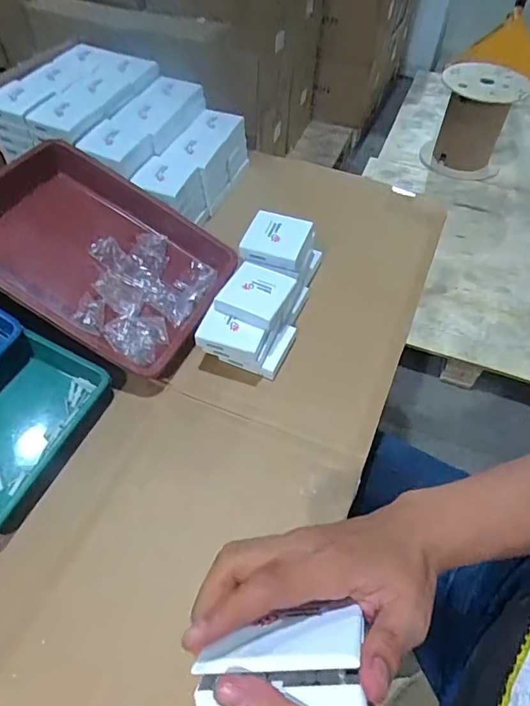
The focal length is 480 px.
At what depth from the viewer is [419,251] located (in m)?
0.99

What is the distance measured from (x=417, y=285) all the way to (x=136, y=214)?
63.0 centimetres

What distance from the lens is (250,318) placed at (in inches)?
24.83

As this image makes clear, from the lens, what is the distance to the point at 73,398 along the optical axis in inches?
24.72

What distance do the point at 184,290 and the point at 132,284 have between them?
0.08 meters

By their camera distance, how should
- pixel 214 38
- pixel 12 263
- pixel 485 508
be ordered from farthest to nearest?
pixel 214 38 → pixel 12 263 → pixel 485 508

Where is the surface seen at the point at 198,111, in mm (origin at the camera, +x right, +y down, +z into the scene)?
(-111, -405, 808)

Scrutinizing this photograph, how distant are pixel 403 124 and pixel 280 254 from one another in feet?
5.60

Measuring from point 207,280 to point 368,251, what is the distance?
41.7 centimetres

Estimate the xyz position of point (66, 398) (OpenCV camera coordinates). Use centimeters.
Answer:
(-25.9, 5.9, 62.7)

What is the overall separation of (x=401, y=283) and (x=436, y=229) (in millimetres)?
157

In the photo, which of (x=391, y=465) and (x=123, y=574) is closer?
(x=123, y=574)

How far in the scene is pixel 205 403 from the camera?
640mm

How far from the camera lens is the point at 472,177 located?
200.1 cm

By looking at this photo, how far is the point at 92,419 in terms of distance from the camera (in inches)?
24.43

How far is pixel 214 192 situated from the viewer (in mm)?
825

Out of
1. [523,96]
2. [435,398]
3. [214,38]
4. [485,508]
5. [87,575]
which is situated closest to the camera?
[485,508]

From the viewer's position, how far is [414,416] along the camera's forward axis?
1.50 metres

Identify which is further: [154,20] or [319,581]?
[154,20]

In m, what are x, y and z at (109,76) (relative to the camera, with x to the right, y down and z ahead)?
(-0.257, -0.458, 0.797)

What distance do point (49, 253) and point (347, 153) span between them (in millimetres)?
1605

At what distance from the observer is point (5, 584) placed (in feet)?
1.70

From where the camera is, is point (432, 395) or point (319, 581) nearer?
point (319, 581)
